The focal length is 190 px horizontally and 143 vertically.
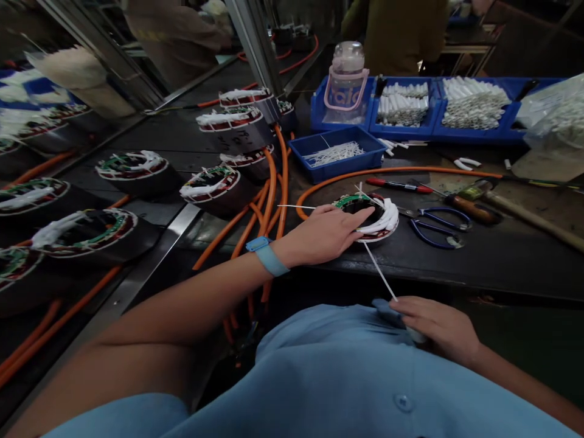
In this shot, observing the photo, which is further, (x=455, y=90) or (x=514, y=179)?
(x=455, y=90)

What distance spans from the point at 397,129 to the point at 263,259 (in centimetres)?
51.3

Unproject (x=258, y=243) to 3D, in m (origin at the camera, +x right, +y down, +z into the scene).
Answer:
(-0.039, 0.041, 0.253)

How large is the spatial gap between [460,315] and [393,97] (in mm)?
635

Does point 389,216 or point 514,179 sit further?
point 514,179

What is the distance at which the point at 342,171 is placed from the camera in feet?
1.366

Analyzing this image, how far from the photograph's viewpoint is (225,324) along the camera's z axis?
417mm

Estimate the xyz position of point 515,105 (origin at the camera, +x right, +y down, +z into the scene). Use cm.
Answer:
(48.5, -33.2, 31.9)

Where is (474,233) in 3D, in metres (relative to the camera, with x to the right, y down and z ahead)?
(0.334, 0.036, 0.289)

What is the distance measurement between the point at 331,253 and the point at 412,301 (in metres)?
0.125

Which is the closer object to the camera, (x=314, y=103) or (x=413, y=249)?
(x=413, y=249)

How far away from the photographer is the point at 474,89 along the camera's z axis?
0.341 metres

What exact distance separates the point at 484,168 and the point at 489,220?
0.700 feet

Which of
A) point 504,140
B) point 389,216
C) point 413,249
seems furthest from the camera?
point 504,140

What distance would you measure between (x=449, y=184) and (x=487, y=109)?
9.56 inches

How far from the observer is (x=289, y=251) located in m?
0.246

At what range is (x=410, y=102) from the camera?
0.431 meters

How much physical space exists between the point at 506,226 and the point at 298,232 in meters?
0.392

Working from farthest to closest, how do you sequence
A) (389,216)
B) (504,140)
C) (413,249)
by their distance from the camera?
(504,140)
(413,249)
(389,216)

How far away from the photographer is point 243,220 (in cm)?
42.3

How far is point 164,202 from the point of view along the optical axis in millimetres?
531

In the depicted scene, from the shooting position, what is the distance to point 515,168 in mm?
336

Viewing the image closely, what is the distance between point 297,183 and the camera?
462mm
